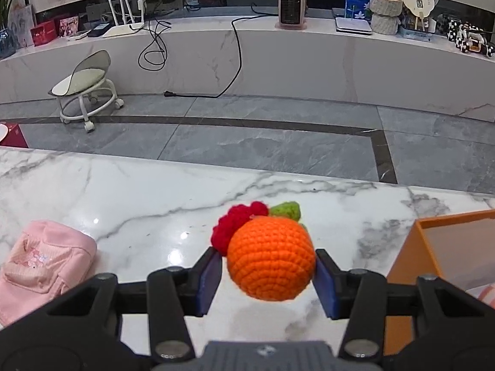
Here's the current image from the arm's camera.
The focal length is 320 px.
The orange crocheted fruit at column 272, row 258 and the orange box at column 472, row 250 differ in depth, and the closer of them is the orange crocheted fruit.
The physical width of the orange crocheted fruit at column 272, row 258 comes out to 35mm.
